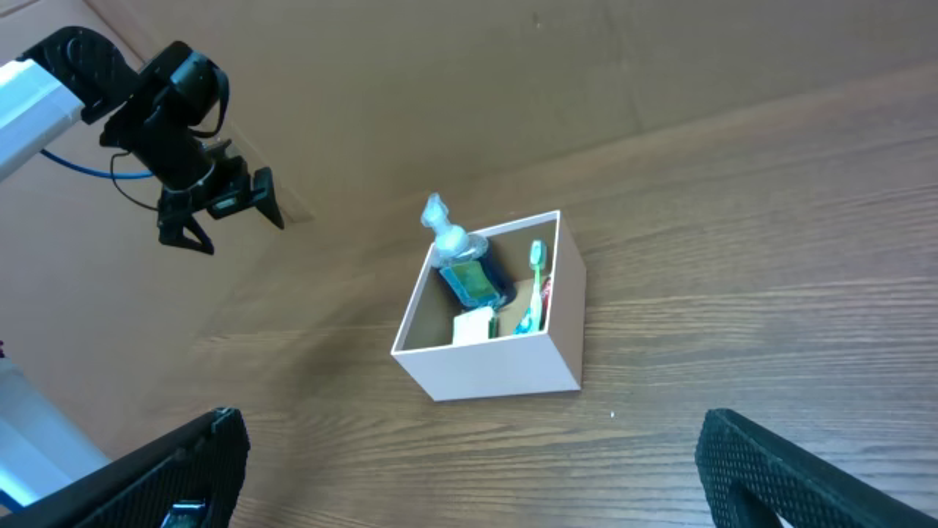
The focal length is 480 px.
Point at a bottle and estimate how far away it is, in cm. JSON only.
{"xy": [479, 283], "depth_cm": 62.4}
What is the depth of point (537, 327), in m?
0.556
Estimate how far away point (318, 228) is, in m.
1.173
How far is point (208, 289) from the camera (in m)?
1.081
